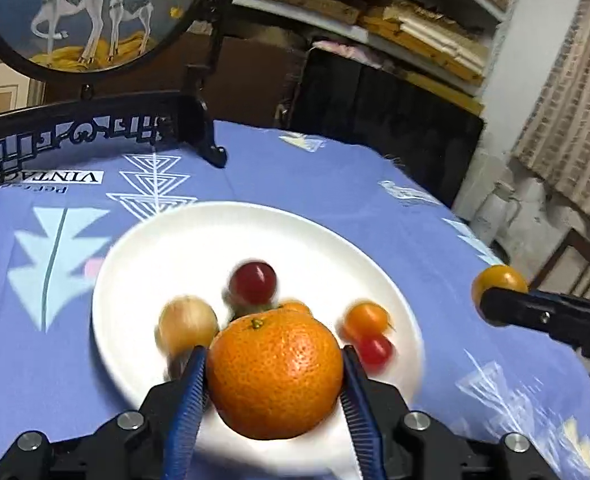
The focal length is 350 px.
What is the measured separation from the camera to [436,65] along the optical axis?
4.390 feet

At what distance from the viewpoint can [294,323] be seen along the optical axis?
108 millimetres

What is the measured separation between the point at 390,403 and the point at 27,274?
0.289 m

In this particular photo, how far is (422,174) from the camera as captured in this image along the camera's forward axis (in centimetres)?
153.8

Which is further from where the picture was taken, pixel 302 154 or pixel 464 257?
pixel 302 154

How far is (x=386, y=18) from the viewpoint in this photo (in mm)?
1169

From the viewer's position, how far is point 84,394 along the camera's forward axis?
176 millimetres

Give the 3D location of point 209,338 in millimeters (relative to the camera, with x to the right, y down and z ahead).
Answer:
(-55, 63, 213)

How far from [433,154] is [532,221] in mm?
571

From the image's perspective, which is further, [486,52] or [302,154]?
[486,52]

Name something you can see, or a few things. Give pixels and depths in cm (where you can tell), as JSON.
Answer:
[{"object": "large tangerine", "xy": [275, 373], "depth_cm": 9.4}, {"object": "chair", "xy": [588, 269]}, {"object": "white oval plate", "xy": [187, 236], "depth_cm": 30.8}]

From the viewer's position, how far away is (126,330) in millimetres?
211

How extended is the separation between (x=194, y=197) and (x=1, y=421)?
0.324m

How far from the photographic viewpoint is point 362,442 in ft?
0.253

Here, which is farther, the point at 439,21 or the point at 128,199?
the point at 439,21

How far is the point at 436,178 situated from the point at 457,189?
180 millimetres

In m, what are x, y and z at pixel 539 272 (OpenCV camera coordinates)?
(0.654, 0.070, 0.754)

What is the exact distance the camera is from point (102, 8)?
0.287m
